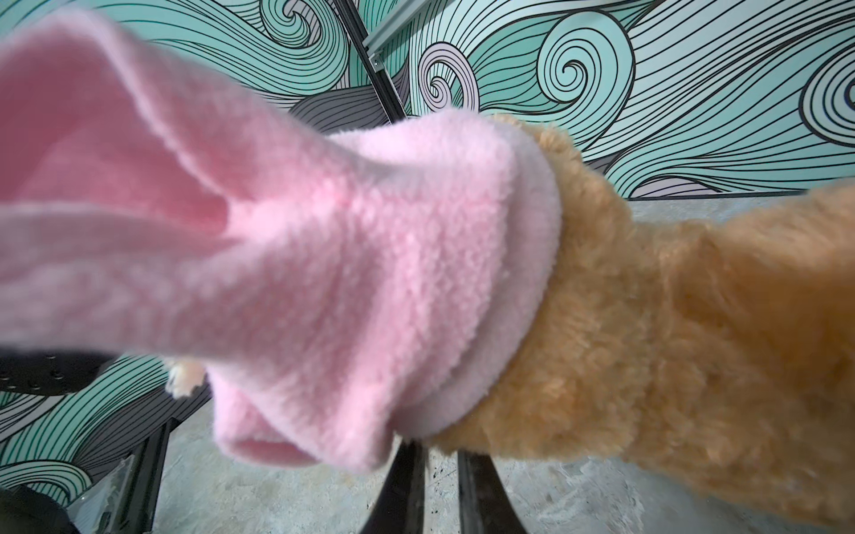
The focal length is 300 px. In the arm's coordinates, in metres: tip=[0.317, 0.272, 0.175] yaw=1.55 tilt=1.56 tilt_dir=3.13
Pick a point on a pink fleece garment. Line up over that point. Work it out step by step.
Pink fleece garment: pixel (343, 265)
Where the gripper would land: (436, 434)
Offset right in the image ≈ 0.010 m, after correcting for the viewing angle (in raw pixels, the point is left of the landing spot)
Offset up in the image ≈ -0.013 m, after correcting for the viewing angle (in raw pixels, the point is above the landing spot)
Image right, in the arm's axes = (cos(yaw), sin(yaw)) = (cos(1.55), sin(1.55)) = (0.021, 1.000)
Image up, in the arm's axes = (-sin(yaw), cos(yaw)) = (-1.000, 0.021)
Move = offset right × image right + offset up × image up = 0.010 × (0.021, 1.000) + (-0.013) × (-1.000, 0.021) = (0.013, 0.010) m
Target = tip + move = (0.317, 0.272) + (0.013, 0.010) = (0.330, 0.282) m
Length of the move = √(0.013² + 0.010²) = 0.016 m
Lined up to begin with (within 0.02 m)? 0.016 < 0.02, so yes
